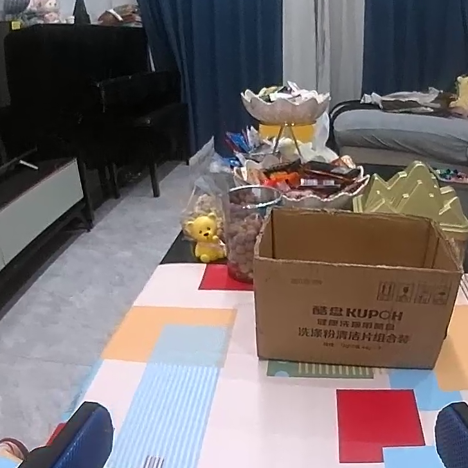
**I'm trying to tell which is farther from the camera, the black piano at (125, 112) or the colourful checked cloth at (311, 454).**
The black piano.

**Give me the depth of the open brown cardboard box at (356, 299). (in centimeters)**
43.2 centimeters.

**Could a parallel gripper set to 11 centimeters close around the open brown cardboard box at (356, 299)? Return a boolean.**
False

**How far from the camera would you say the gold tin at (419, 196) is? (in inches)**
23.9 inches.

